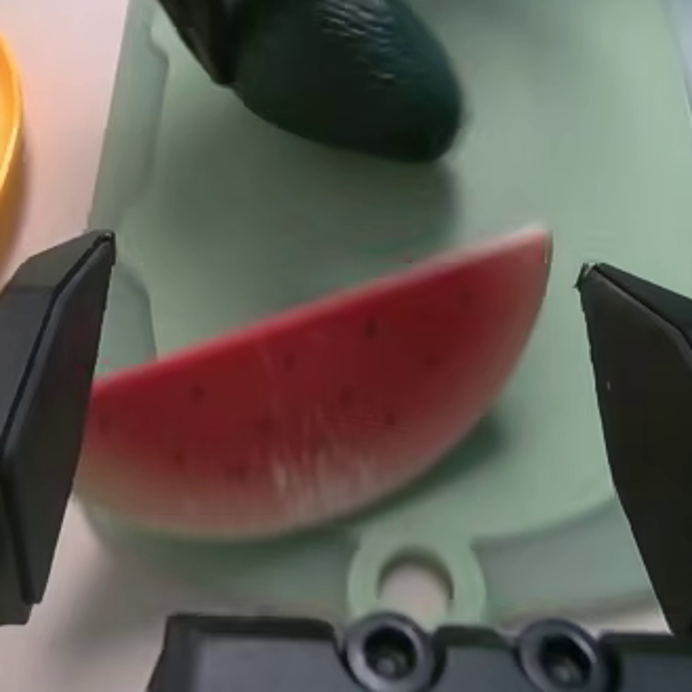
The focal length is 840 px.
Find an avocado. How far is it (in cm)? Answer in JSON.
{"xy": [341, 66], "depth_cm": 25.4}
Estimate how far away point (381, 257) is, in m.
0.265
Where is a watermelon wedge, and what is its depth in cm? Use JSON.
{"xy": [274, 428], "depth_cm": 19.3}
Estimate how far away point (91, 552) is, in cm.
23.9
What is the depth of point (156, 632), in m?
0.223
